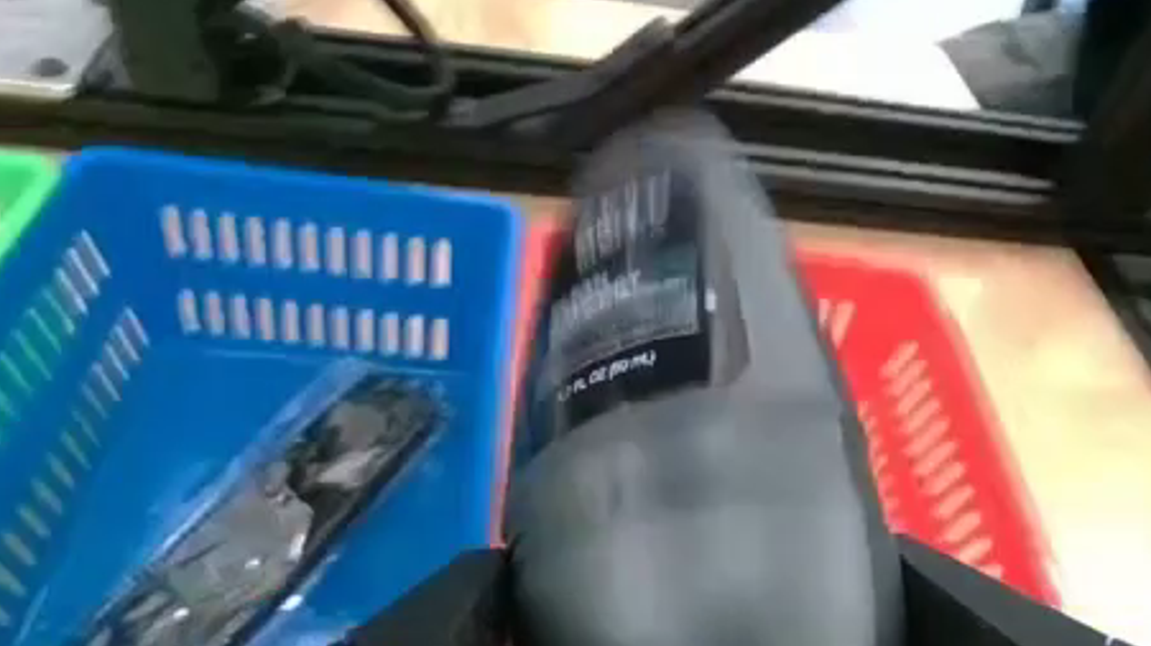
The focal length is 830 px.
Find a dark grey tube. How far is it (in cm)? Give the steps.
Pixel: (675, 463)
Edges: (512, 505), (868, 470)
Size in the image = sqrt((868 - 512)^2 + (505 - 470)^2) = 358 px
Real size ≈ 4.1 cm
Depth = focal length * real size / size in the image = 830 * 4.1 / 358 = 9.5 cm
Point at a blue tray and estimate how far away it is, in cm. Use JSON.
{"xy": [105, 389], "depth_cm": 21.1}
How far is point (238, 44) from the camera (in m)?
0.275
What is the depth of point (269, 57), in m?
0.283
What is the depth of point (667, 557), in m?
0.085
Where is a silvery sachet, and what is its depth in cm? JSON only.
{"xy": [246, 552], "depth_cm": 19.4}
